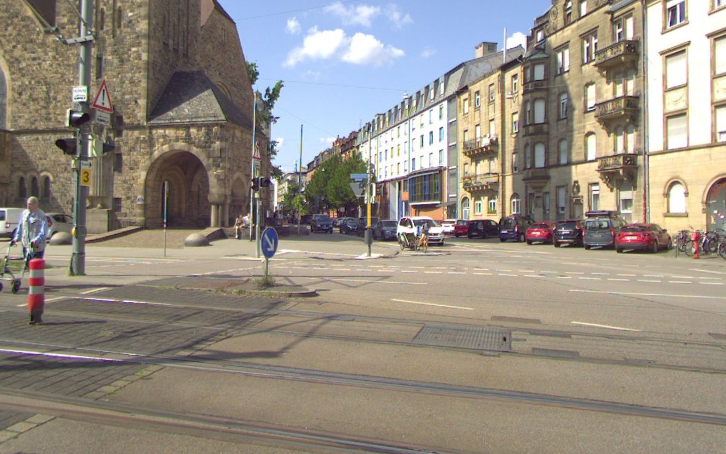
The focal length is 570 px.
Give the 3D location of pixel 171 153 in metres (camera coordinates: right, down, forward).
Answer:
(-12.56, -4.60, 36.20)

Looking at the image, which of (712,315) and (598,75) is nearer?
(712,315)

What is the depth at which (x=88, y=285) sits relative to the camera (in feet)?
34.2

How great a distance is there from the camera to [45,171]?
36.0 metres

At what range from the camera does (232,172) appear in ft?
113

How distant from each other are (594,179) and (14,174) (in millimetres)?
40789

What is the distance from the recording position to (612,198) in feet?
136

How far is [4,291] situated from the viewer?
9366 mm

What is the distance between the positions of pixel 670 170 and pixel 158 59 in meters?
32.4

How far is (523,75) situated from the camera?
167 ft

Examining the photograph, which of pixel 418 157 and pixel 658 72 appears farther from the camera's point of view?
pixel 418 157

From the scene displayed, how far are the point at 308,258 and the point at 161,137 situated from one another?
18003 millimetres

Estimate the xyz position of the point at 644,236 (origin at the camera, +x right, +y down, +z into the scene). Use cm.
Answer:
(1398, 40, 3033)

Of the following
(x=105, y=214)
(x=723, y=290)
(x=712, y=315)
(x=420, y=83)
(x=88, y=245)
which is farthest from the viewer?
(x=420, y=83)

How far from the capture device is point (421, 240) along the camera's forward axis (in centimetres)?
2970

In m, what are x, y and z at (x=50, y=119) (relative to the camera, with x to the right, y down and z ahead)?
(-20.50, -6.73, 35.36)

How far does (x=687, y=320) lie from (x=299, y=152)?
34.4m

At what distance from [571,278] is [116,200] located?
29307 mm

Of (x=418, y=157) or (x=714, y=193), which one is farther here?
(x=418, y=157)

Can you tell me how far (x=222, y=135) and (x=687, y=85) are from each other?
27.2m

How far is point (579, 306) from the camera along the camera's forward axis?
9.67 meters

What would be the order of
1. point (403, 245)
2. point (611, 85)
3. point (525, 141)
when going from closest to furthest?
1. point (403, 245)
2. point (611, 85)
3. point (525, 141)

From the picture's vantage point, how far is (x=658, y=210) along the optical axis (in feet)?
122
